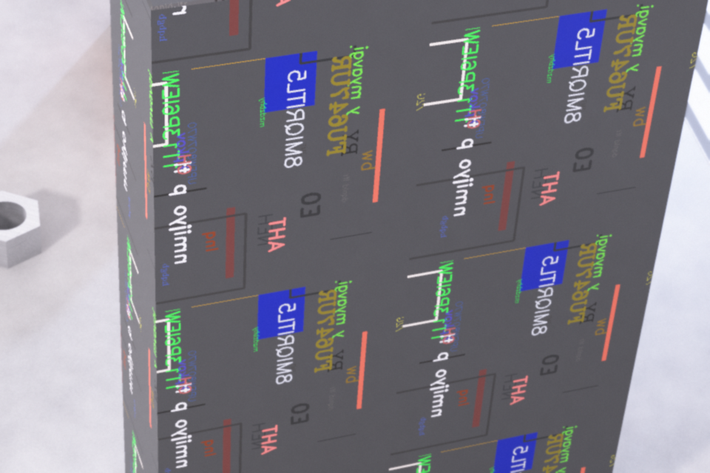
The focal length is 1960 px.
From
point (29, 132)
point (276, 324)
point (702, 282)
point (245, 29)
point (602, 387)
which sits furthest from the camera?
point (29, 132)

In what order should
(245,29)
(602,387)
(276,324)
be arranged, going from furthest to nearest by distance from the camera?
(602,387), (276,324), (245,29)

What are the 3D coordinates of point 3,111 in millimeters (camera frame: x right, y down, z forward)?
(-179, -63, 997)

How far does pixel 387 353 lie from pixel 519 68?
124 mm

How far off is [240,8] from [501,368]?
7.98 inches

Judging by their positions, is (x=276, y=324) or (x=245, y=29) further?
(x=276, y=324)

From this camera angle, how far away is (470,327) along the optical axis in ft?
2.304

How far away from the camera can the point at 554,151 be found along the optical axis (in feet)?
2.165

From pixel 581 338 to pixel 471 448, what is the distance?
0.062 meters

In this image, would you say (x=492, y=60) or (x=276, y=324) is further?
(x=276, y=324)

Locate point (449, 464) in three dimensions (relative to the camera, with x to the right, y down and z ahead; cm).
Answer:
(3.6, 8.7, 74.8)

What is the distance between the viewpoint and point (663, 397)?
86.5cm

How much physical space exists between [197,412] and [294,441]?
4.4 cm

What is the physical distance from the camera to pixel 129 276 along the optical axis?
2.258 ft

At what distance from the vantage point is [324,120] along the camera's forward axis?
619mm

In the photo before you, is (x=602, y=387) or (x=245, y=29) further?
(x=602, y=387)

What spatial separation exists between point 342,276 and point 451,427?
0.099m

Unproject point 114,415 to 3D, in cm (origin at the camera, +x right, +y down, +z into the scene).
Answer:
(-10.3, 7.7, 83.9)

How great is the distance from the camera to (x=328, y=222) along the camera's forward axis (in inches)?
25.50

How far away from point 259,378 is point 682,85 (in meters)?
0.177

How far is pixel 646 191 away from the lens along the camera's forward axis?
68.6 centimetres

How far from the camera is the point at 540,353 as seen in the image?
2.374ft

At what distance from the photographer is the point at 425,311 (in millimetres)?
690
